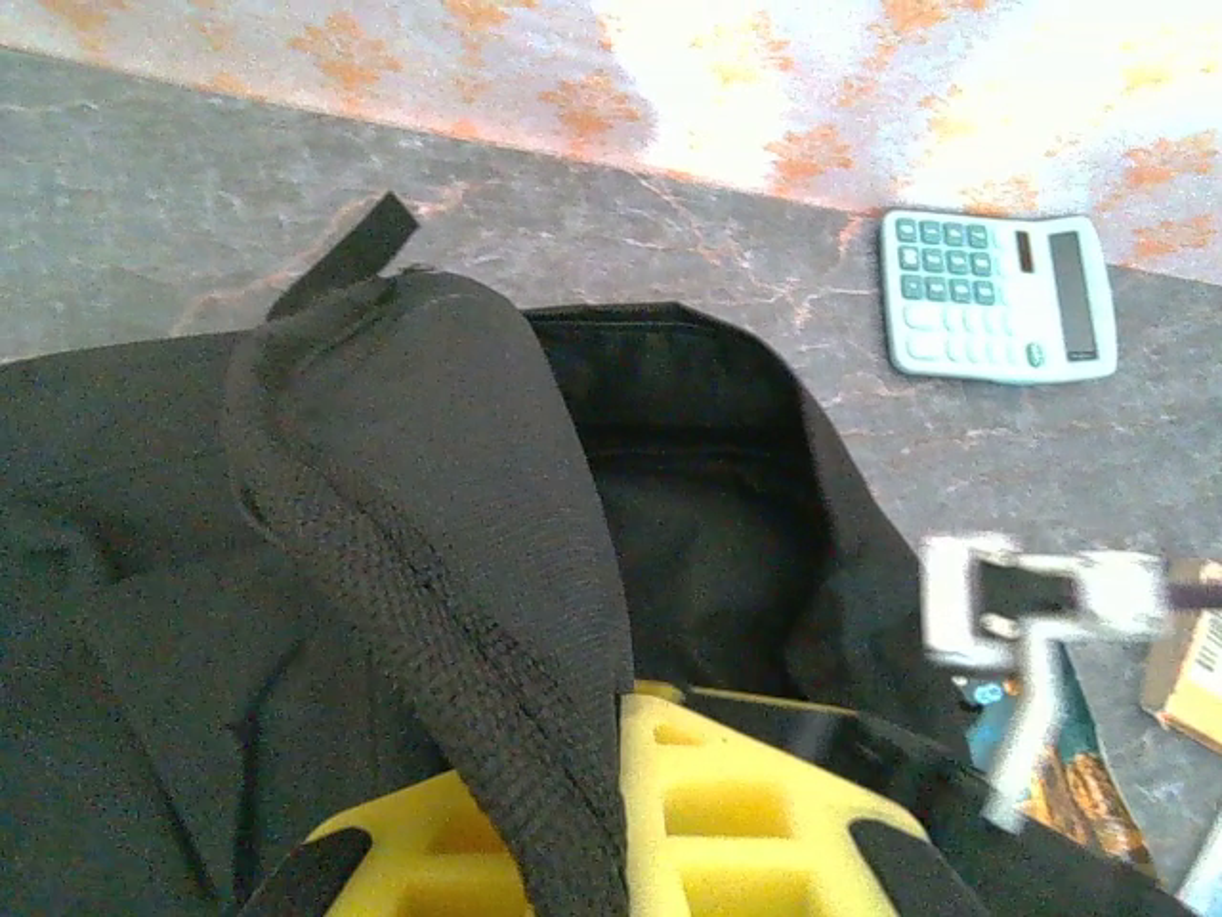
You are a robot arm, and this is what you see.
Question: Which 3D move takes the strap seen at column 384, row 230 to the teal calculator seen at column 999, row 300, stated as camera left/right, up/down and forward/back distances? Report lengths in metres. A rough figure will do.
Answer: right 0.39 metres / down 0.03 metres / forward 0.06 metres

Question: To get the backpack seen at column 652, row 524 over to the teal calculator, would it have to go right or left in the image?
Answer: right

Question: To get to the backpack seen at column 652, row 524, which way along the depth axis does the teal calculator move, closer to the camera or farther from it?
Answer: closer

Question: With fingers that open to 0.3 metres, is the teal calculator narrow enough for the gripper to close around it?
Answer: yes

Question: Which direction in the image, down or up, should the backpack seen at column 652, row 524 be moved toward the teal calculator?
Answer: up

